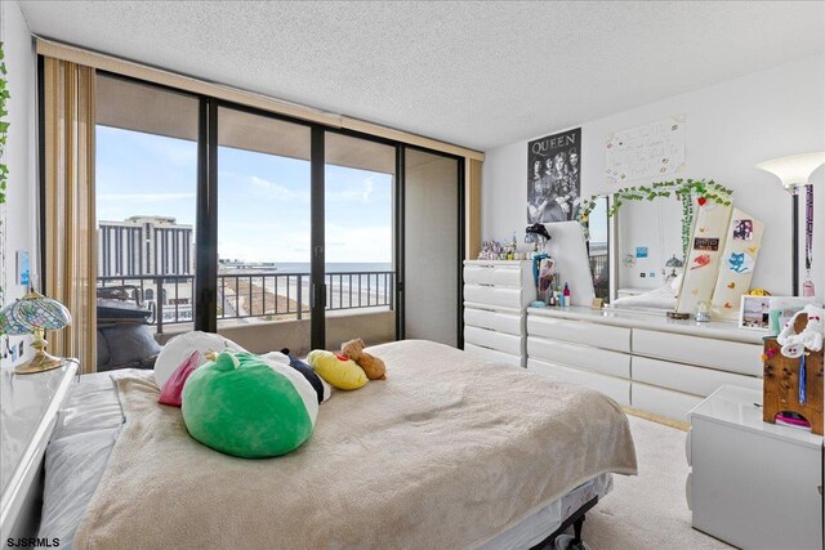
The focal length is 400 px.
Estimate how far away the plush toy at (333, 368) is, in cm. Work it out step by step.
Edges: (307, 355), (365, 385)
Physical span: about 30.5 cm
Span in pixels = sqrt((365 - 307)^2 + (385 - 355)^2) = 65 px
Distance from the camera = focal length * physical span / span in pixels = 400 * 30.5 / 65 = 187.7 cm
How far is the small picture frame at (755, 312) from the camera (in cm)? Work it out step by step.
Edges: (755, 295), (755, 330)
Physical span: about 23.2 cm
Span in pixels = 330 - 295 = 35 px
Distance from the camera = focal length * physical span / span in pixels = 400 * 23.2 / 35 = 265.1 cm
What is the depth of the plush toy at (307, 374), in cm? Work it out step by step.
Edges: (285, 348), (327, 399)
Physical span: about 28.8 cm
Span in pixels = sqrt((327 - 285)^2 + (399 - 348)^2) = 66 px
Distance from the camera = focal length * physical span / span in pixels = 400 * 28.8 / 66 = 174.5 cm
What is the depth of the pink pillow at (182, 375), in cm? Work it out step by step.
Edges: (194, 350), (168, 405)
Physical span: about 23.6 cm
Span in pixels = sqrt((194 - 168)^2 + (405 - 350)^2) = 61 px
Distance from the camera = focal length * physical span / span in pixels = 400 * 23.6 / 61 = 154.8 cm
